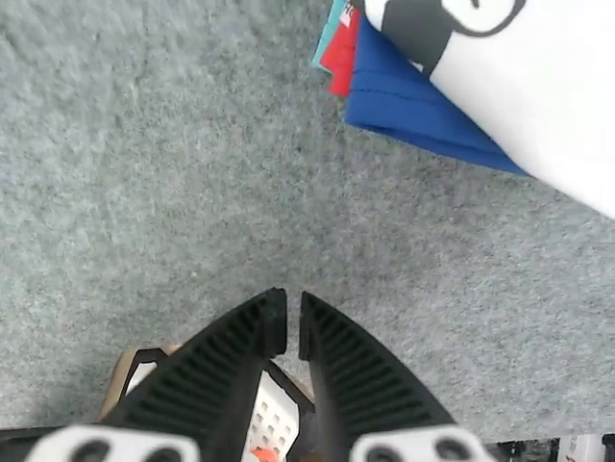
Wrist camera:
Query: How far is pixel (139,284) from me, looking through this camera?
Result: 234 millimetres, roughly.
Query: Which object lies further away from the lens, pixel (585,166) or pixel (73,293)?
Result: I think pixel (73,293).
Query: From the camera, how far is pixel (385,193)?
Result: Depth: 216 millimetres.
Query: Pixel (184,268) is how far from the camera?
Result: Somewhere near 231 millimetres.
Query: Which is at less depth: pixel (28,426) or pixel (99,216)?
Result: Pixel (99,216) is closer to the camera.
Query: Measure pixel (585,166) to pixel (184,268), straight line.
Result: I'd say 186 millimetres.
